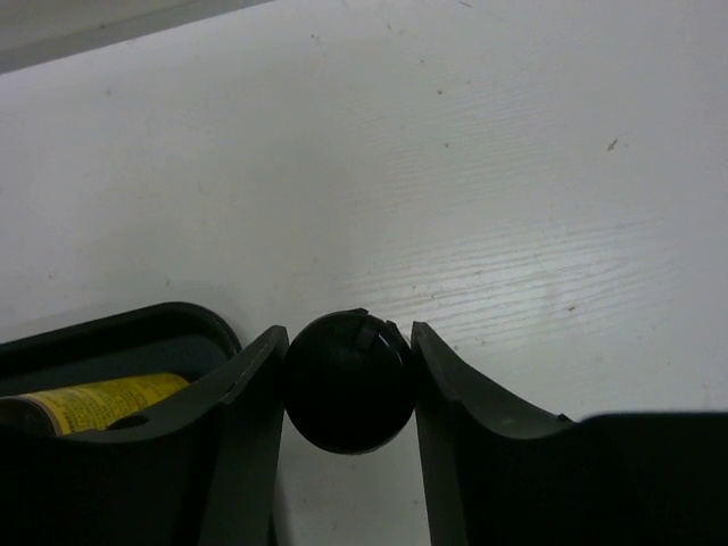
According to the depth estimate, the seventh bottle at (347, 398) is 11.9 centimeters from the camera.
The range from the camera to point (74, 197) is 26.8 centimeters.
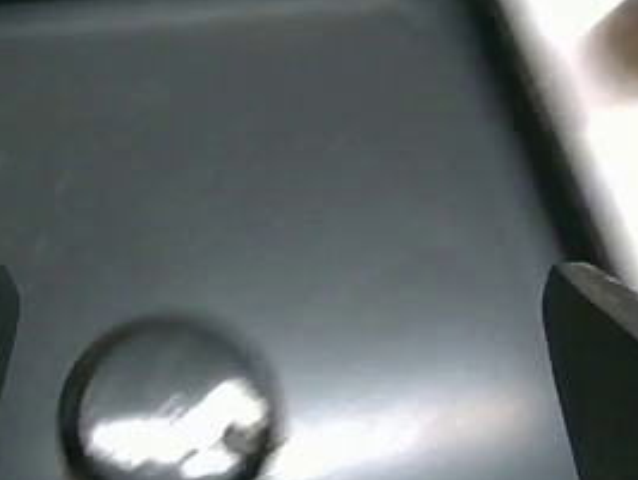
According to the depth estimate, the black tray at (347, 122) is 33.8 centimeters from the camera.
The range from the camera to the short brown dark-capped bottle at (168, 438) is 17.8 centimeters.
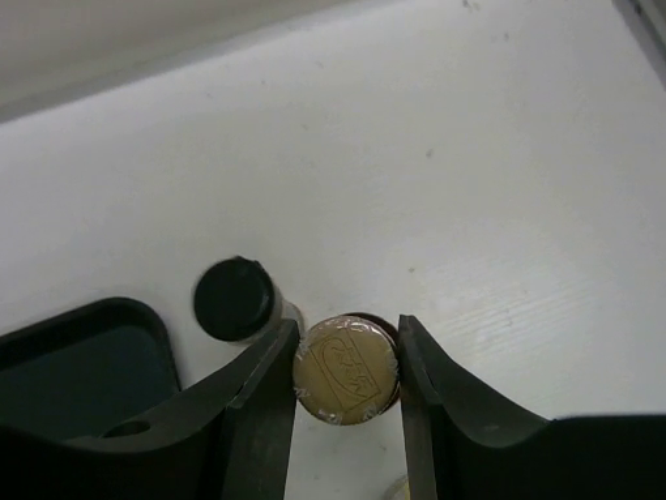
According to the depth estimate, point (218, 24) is 42.6 centimeters from the camera.
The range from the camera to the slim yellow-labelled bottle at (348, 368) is 12.3 centimeters.
